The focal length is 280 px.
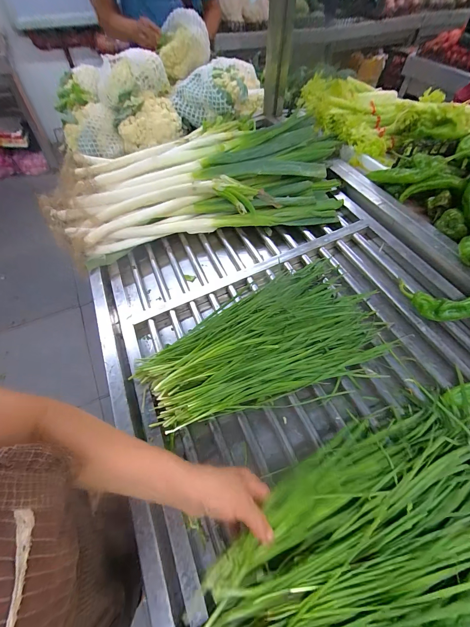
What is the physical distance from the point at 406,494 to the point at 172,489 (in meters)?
0.282

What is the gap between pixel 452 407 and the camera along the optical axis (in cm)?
42.1

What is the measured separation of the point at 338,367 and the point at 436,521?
0.723ft

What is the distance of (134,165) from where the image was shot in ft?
2.545

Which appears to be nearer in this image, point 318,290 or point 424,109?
point 318,290

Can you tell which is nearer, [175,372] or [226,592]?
[226,592]

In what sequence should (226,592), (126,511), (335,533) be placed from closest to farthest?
(226,592)
(335,533)
(126,511)

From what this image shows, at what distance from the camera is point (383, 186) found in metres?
0.736

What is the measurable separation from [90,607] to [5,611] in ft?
0.945

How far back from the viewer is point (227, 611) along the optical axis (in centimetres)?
28.2

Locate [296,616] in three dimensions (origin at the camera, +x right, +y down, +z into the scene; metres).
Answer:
(0.062, 0.305, 0.280)

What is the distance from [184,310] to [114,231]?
0.902 feet

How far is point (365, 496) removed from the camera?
336 millimetres

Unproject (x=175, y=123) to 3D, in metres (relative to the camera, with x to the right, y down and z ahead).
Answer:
(-0.219, -0.703, 1.031)

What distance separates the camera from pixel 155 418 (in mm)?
477

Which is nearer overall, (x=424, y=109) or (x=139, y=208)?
(x=139, y=208)

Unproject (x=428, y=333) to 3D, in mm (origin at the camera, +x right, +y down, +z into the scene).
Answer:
(357, 37, 514)

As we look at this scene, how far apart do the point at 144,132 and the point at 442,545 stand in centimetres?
124.1

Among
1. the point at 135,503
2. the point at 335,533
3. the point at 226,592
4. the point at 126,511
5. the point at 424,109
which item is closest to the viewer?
the point at 226,592

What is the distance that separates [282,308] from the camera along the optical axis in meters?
0.527

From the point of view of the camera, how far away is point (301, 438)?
1.494 ft

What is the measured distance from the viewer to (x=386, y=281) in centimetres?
58.7

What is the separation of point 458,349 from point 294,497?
1.310 feet
